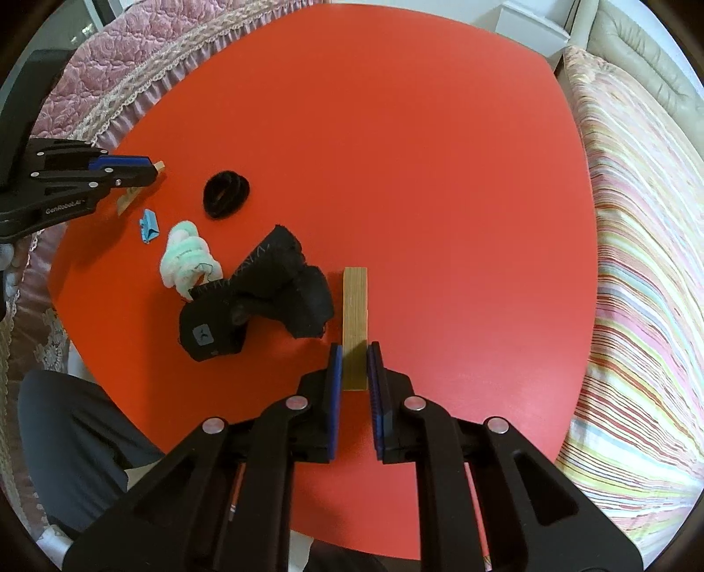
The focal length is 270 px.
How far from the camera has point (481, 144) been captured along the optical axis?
18.6cm

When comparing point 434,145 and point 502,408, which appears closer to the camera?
point 502,408

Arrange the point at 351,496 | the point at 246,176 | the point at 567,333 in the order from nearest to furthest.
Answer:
the point at 351,496
the point at 567,333
the point at 246,176

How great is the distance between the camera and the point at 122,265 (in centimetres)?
16.4

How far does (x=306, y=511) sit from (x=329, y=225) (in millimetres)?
174

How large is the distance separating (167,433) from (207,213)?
157mm

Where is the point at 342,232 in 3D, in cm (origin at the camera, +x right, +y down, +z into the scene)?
(-0.5, -3.3, 16.3)

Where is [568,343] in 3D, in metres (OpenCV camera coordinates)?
(0.146, 0.039, 0.136)

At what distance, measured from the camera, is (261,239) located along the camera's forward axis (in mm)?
164

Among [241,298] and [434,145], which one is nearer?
[241,298]

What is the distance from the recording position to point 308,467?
123 mm

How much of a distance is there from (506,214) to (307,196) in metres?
0.14

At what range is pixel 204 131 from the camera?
0.20 m

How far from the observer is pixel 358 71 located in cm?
22.3

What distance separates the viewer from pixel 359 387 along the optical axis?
0.12 metres

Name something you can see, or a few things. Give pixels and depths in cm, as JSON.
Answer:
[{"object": "flat wooden stick", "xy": [354, 328], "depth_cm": 12.9}]

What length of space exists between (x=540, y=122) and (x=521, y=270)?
0.650ft

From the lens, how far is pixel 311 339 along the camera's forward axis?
144mm
